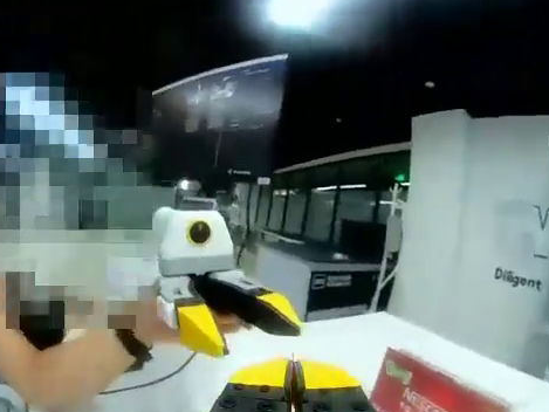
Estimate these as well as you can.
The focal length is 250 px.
Q: distance camera pixel (420, 311)
Answer in feet. Spell it out.
A: Seven feet.
Q: Camera distance of pixel (322, 258) (feet)? Spell it out.
A: Eight feet.
Q: Looking at this photo, what's the depth of pixel (462, 109) (feet)? Spell it out.
A: Six feet.
Q: Which one is less deep in the scene, pixel (379, 193) or pixel (311, 285)?
A: Pixel (311, 285).
Q: Tell me the distance from the viewpoint to pixel (241, 116). Answer in feet. Spell it out.
A: Two feet.
